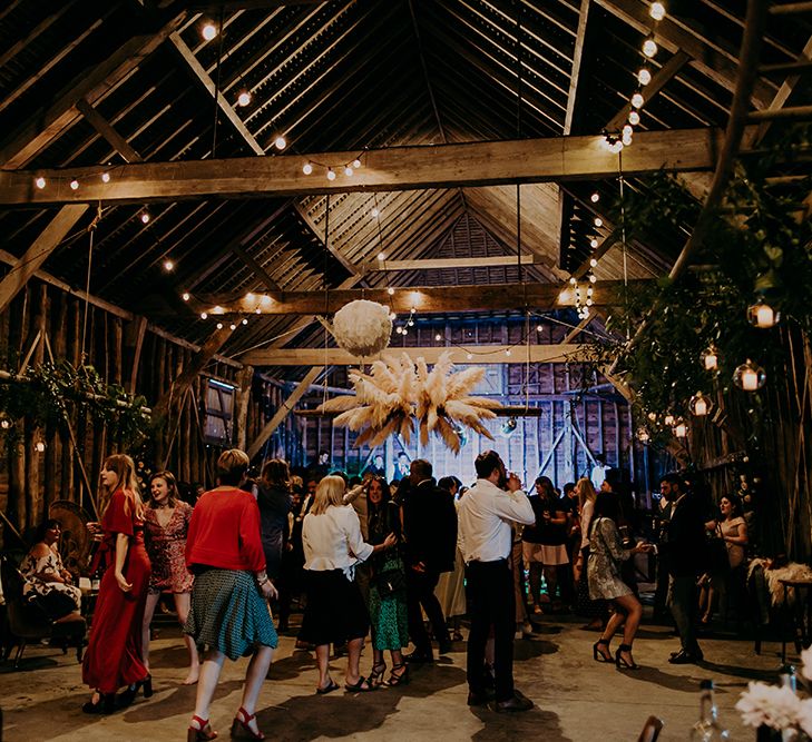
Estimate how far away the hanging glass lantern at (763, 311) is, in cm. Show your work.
Edges: (752, 304), (773, 327)
True size ≈ 15.5 cm
Size in pixels = sqrt((773 - 752)^2 + (327 - 304)^2) = 31 px
Focal length ≈ 780 px
Distance = focal length * true size / size in pixels = 780 * 15.5 / 31 = 390.0 cm
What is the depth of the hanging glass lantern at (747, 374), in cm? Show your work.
Edges: (733, 376), (765, 376)
True size ≈ 17.8 cm
Size in pixels = 765 - 733 = 32 px
Distance = focal length * true size / size in pixels = 780 * 17.8 / 32 = 433.9 cm
